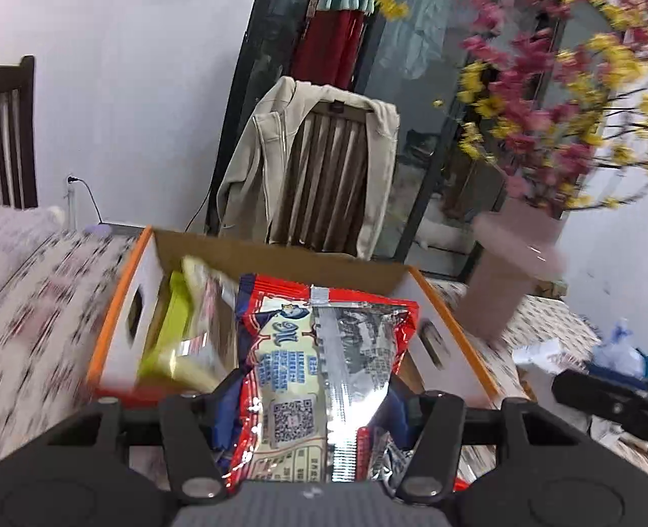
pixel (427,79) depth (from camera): 83 inches
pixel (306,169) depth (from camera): 46 inches
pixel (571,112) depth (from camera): 14 inches
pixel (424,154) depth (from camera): 85 inches
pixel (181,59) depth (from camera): 54 inches
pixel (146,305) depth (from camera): 13 inches
